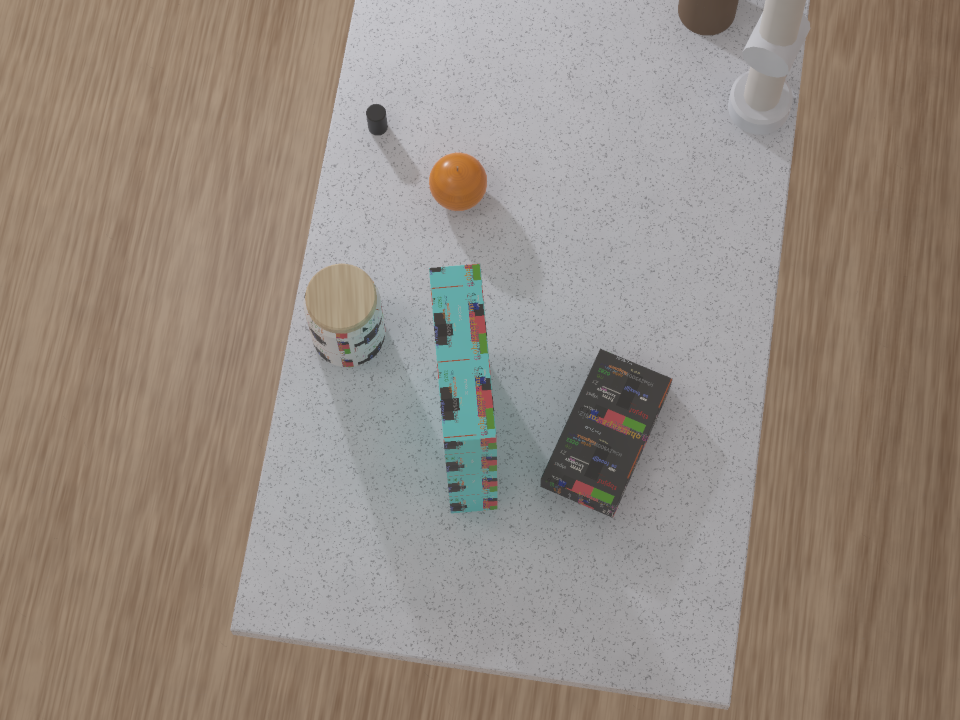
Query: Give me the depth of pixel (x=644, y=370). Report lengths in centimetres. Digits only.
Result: 227
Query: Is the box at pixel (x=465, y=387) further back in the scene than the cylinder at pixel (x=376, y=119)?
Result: no
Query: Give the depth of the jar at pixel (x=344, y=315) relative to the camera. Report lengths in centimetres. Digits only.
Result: 220
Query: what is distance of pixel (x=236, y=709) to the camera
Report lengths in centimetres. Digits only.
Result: 310
